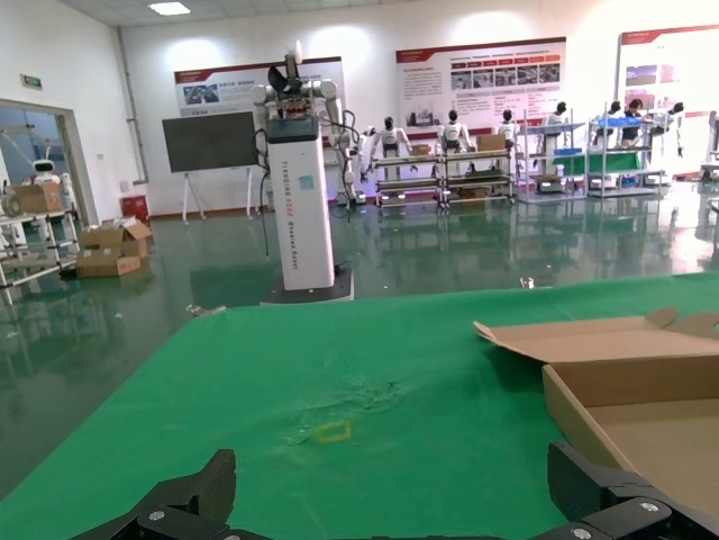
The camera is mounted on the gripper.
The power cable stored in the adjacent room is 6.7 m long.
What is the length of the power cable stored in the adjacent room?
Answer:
The power cable is 6.7 m long.
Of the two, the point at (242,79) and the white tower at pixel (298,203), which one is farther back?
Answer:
the point at (242,79)
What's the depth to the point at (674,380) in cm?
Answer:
approximately 48 cm
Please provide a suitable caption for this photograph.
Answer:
A robotic gripper is positioned over a green-covered table in a spacious robotics workshop.
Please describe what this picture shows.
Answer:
The picture shows a green-covered table with an open cardboard box on the right and black gripper parts at the lower edge, while a tall white robot, a dark screen on a stand, shelving and wall posters appear in the room beyond.
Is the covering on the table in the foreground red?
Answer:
No, it is green.
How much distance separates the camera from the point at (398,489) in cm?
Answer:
approximately 41 cm
